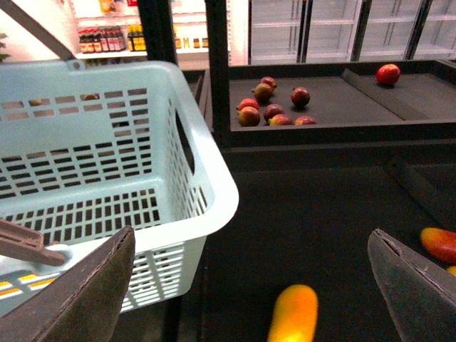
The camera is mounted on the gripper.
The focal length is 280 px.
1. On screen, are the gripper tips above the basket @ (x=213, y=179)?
No.
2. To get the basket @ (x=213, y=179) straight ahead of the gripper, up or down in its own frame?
In the tool frame, the vertical direction toward the basket @ (x=213, y=179) is down.
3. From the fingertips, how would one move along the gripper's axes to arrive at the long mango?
Looks like 8.2 cm to the right, 29.9 cm down and 16.3 cm forward.
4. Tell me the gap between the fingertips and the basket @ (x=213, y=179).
The gap is 13.0 cm.
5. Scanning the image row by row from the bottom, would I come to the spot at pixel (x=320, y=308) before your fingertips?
Yes.
